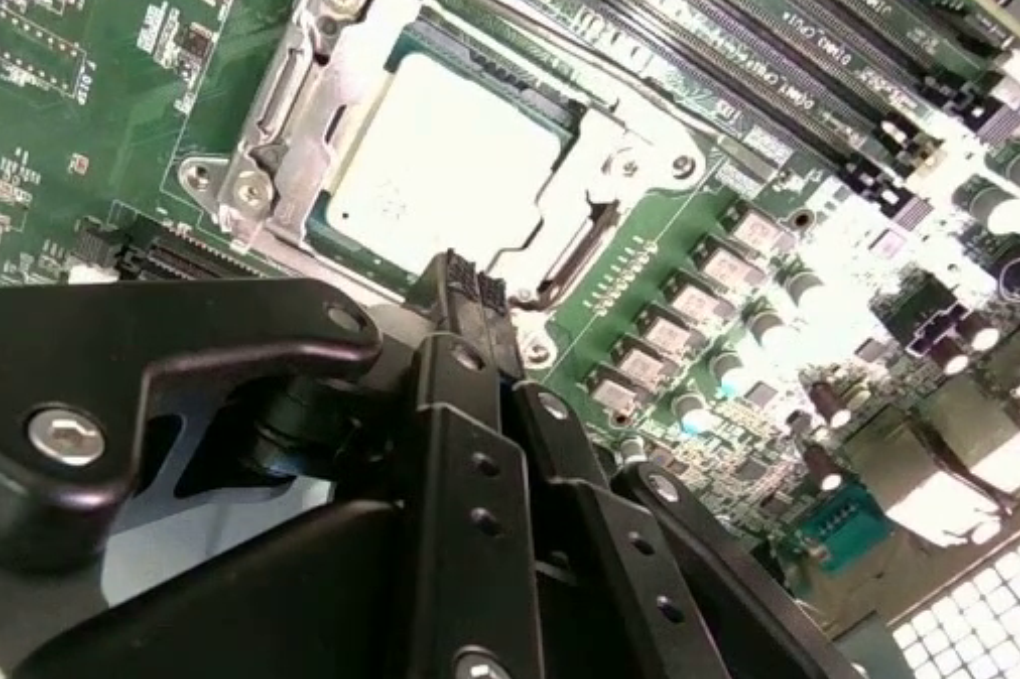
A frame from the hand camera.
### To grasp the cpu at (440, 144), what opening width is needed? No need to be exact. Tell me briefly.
About 4 cm.

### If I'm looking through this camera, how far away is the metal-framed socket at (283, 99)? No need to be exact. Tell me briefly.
The camera is 17 cm from the metal-framed socket at (283, 99).

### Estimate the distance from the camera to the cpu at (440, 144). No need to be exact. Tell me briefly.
It's 17 cm away.

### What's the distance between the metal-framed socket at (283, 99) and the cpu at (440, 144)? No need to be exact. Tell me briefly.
It comes to 3 cm.

